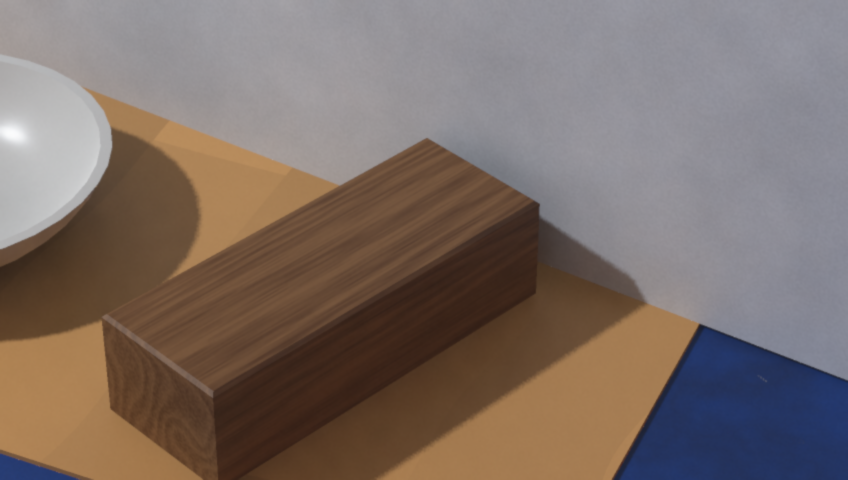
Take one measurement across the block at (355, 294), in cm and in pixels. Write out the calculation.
Actual size ≈ 11.2 cm
Edge pixels: (127, 421), (530, 199)
Apparent size = √((530 − 127)² + (421 − 199)²) = 460 px
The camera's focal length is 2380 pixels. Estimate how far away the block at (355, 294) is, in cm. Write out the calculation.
Depth = focal length × actual size / apparent size = 2380 × 11.2 / 460 = 57.9 cm
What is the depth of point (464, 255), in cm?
57.0
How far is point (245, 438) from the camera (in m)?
0.540
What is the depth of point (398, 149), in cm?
61.9
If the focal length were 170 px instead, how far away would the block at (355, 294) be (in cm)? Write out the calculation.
Depth = focal length × actual size / apparent size = 170 × 11.2 / 460 = 4.1 cm
